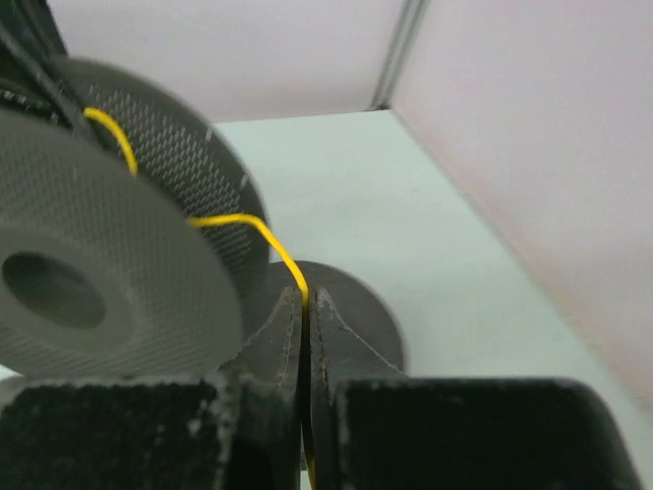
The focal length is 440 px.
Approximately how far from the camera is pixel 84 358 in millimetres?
238

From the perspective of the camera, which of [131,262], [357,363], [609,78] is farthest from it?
[609,78]

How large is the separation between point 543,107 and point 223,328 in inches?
22.50

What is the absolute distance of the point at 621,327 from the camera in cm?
56.6

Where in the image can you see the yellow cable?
[231,218]

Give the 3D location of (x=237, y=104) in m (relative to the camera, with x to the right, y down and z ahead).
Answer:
(-0.163, -0.255, 0.792)

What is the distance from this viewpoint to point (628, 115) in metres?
0.518

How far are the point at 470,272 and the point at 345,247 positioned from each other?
18.7 centimetres

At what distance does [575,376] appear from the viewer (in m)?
0.562

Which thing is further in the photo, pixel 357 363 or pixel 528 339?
pixel 528 339

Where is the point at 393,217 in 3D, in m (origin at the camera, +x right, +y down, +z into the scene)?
(0.101, -0.041, 0.676)

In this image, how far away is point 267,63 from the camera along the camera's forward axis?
29.83 inches

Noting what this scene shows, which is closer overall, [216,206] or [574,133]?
[216,206]

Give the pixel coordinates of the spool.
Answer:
[47,256]

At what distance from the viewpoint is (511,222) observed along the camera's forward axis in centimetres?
68.4

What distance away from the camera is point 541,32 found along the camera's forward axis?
589mm

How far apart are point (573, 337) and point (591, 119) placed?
0.936 ft

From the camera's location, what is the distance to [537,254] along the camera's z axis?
65.3cm

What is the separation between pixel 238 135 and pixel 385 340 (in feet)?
1.451
